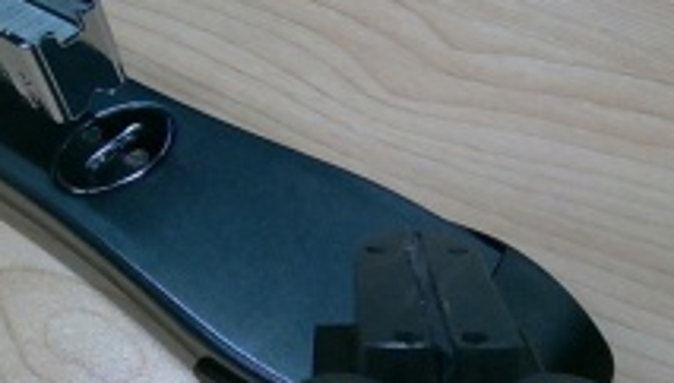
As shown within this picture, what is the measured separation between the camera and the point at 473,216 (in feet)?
0.489

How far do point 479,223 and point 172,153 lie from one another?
0.067 meters

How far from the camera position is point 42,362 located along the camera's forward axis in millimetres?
133

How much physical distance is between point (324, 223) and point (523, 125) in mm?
64

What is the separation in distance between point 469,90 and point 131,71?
0.307ft

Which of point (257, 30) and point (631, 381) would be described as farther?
point (257, 30)

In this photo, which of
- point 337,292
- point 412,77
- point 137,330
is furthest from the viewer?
point 412,77

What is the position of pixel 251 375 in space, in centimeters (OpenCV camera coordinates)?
(-1.4, 3.0, 11.1)

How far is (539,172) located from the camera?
15.6 cm

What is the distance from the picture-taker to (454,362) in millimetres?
74

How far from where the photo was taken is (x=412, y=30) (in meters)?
0.198

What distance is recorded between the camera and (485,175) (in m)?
0.157

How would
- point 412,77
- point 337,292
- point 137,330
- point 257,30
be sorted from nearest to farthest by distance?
point 337,292
point 137,330
point 412,77
point 257,30

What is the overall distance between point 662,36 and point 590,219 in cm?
7.2

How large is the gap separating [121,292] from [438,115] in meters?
0.086

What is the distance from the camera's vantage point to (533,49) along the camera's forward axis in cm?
18.7

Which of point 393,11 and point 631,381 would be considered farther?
point 393,11

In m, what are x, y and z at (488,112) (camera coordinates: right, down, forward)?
(0.038, -0.019, 0.172)

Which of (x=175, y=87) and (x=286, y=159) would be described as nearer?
(x=286, y=159)

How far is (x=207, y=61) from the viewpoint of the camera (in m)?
0.196

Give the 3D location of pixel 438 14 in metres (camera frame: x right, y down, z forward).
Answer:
(0.030, -0.051, 0.203)

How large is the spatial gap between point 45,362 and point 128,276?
0.081ft

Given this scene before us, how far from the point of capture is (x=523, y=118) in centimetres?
16.9
